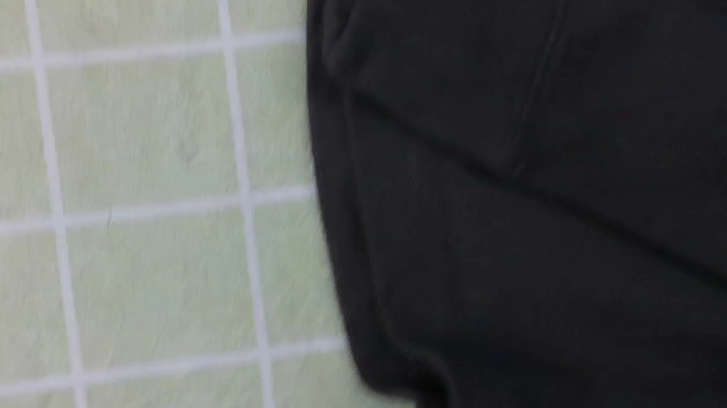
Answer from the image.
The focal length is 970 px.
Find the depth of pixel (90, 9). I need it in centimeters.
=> around 24.2 centimeters
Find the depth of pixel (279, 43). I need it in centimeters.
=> around 25.3 centimeters
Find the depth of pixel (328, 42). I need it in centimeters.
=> around 25.1 centimeters
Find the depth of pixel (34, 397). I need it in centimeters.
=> around 23.4 centimeters
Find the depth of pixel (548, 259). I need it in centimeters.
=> around 26.3 centimeters
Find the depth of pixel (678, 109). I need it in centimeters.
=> around 27.0 centimeters
